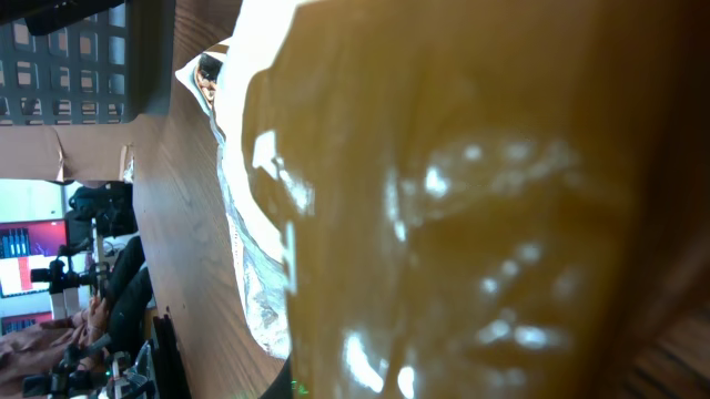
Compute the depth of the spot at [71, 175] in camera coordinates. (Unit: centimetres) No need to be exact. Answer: Approximately 73 cm.
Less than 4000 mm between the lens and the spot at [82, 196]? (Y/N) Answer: Y
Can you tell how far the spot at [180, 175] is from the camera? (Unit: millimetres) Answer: Its depth is about 391 mm.
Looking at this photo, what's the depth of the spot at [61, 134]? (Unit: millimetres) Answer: Depth: 679 mm.
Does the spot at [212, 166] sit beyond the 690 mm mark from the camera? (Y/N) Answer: N
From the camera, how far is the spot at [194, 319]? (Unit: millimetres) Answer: Around 380 mm.
